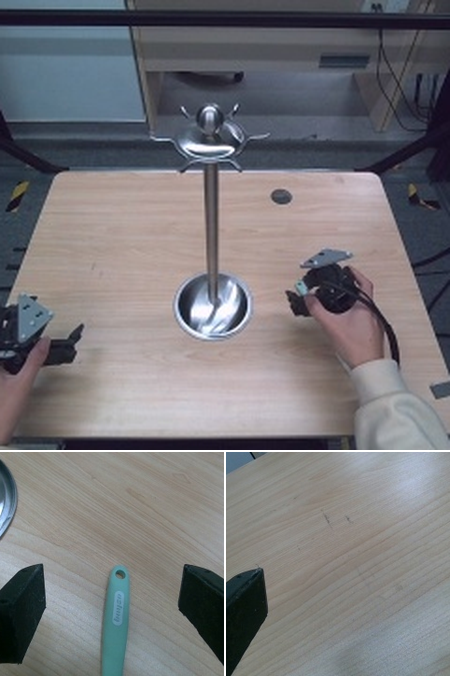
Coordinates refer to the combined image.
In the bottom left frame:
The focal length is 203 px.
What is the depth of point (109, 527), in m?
0.181
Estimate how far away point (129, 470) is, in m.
0.214
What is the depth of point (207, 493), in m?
0.218
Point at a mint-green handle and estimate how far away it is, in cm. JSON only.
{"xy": [114, 624], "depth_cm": 14.2}
